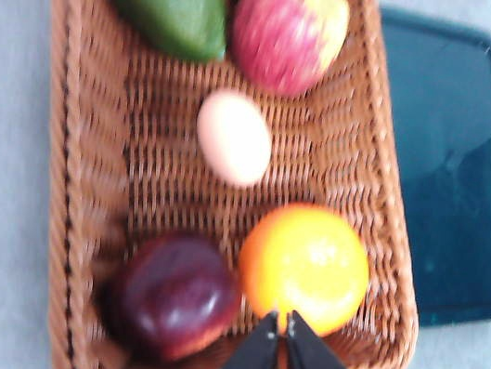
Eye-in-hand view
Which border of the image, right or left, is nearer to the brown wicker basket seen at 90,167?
Left.

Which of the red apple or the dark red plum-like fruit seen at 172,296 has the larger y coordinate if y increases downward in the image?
The dark red plum-like fruit.

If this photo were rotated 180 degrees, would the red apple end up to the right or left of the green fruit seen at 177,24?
Left.

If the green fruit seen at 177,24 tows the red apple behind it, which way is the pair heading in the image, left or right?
Left.

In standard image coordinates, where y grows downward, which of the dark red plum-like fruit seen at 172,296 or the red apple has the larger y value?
The dark red plum-like fruit.

